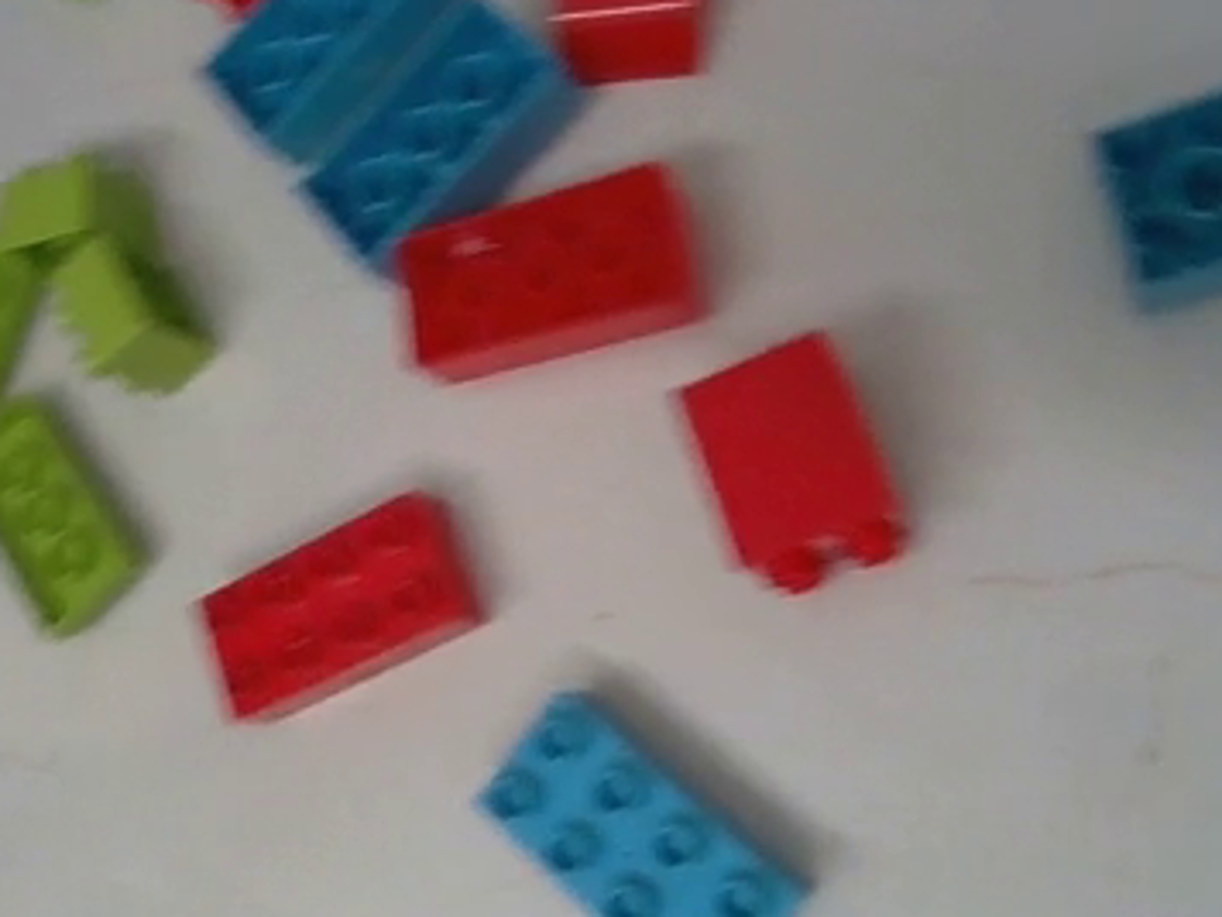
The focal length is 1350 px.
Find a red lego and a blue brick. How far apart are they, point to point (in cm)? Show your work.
Red lego: pixel (784, 434), depth ≈ 25.7 cm
Blue brick: pixel (592, 808), depth ≈ 27.6 cm
Offset in the image plane ≈ 8.3 cm
Depth offset = 27.6 − 25.7 = 1.9 cm
Straight-line distance = √(offset in the image plane² + depth offset²) = √(8.3² + 1.9²) = 8.5 cm
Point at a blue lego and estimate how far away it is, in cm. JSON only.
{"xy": [1216, 194], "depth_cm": 24.0}
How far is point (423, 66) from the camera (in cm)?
31.7
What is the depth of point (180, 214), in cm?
36.9
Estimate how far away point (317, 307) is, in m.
0.346
